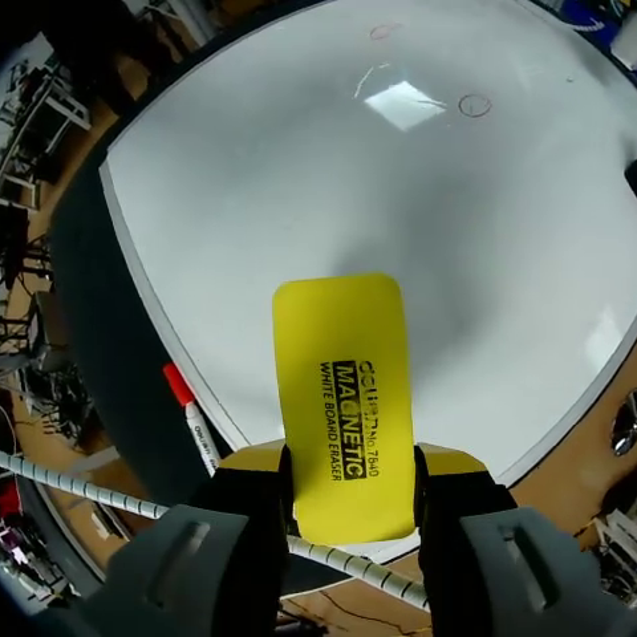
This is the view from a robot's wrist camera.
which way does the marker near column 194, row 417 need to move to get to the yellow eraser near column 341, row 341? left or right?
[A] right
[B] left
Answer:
A
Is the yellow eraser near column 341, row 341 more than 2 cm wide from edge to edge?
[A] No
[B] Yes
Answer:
B
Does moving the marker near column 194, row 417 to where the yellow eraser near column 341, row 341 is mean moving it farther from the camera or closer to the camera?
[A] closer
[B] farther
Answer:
A
